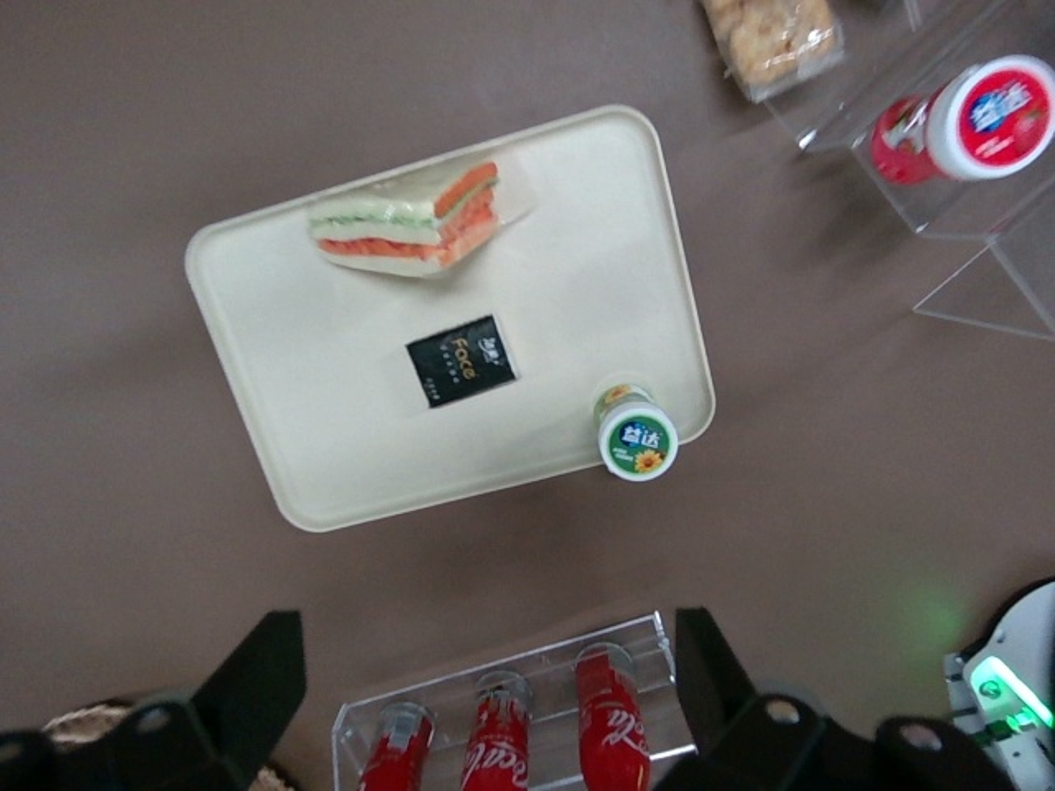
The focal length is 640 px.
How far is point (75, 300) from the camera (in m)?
0.517
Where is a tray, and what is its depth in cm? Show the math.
Location: (584, 284)
Opposite edges: (230, 383), (684, 264)
Apparent size = √((684 − 230)² + (383 − 264)²) = 469 px
Physical size ≈ 38.4 cm
Distance from the camera = focal length × physical size ÷ apparent size = 640 × 38.4 ÷ 469 = 52.4 cm
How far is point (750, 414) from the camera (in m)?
0.524
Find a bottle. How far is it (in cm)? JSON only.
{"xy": [614, 748], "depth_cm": 45.3}
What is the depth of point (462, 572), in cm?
56.5
